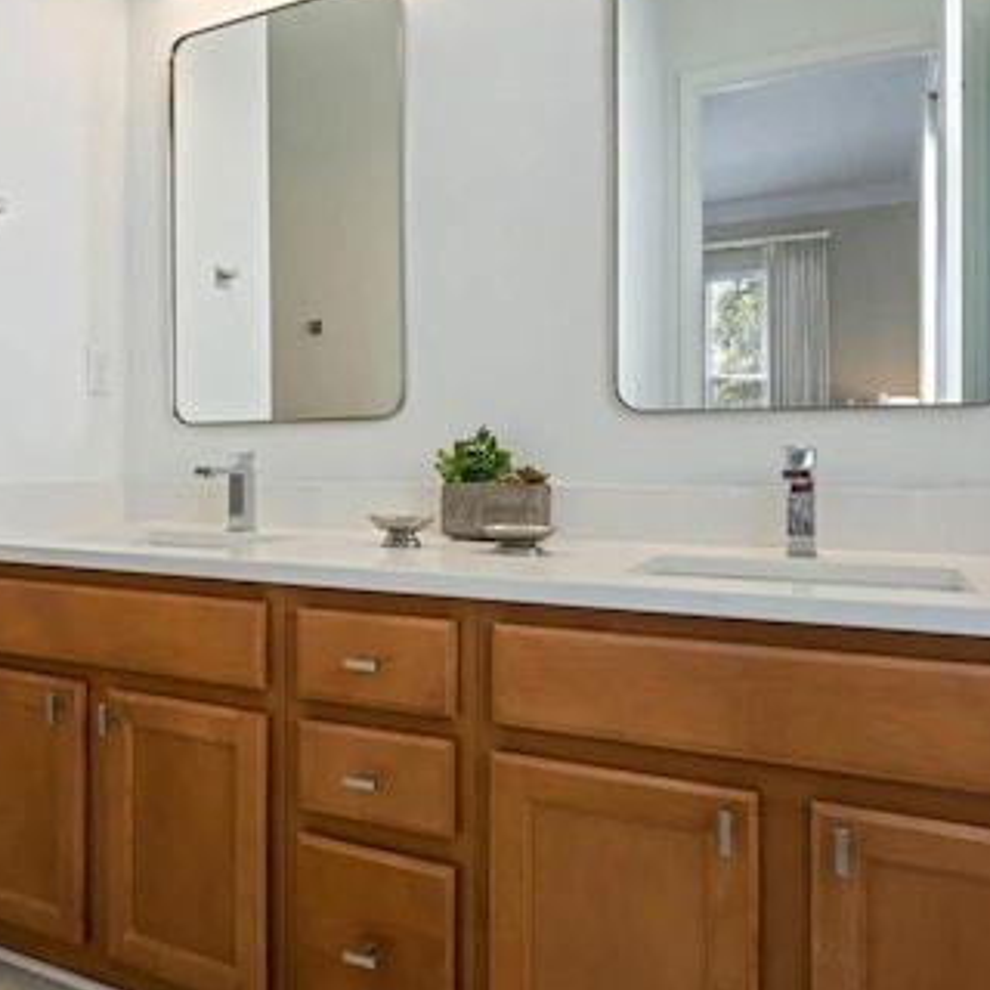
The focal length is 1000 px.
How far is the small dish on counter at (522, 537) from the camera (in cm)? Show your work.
Opposite edges: (482, 529), (553, 533)
Actual span ≈ 12.7 cm
Span in pixels = √((553 - 482)² + (533 - 529)²) = 71 px
Depth = focal length · actual span / span in pixels = 1000 · 12.7 / 71 = 178.9 cm
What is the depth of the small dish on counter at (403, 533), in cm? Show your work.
Opposite edges: (371, 521), (430, 522)
Actual span ≈ 11.1 cm
Span in pixels = √((430 - 371)² + (522 - 521)²) = 59 px
Depth = focal length · actual span / span in pixels = 1000 · 11.1 / 59 = 188.1 cm
